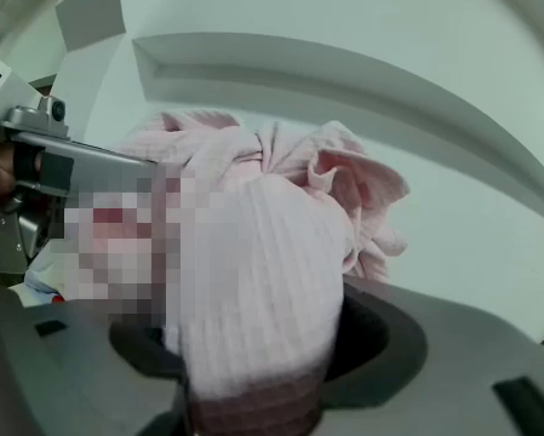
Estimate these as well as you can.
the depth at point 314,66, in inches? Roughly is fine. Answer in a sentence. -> Point 314,66 is at a depth of 15 inches.
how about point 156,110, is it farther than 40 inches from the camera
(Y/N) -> N
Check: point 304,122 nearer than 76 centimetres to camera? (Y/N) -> Y
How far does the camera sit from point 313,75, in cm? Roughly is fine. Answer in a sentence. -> The camera sees point 313,75 at a depth of 44 centimetres.
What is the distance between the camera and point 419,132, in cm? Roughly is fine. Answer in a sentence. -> The range from the camera to point 419,132 is 47 centimetres.
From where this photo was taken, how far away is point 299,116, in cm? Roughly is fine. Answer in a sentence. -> The range from the camera to point 299,116 is 47 centimetres.
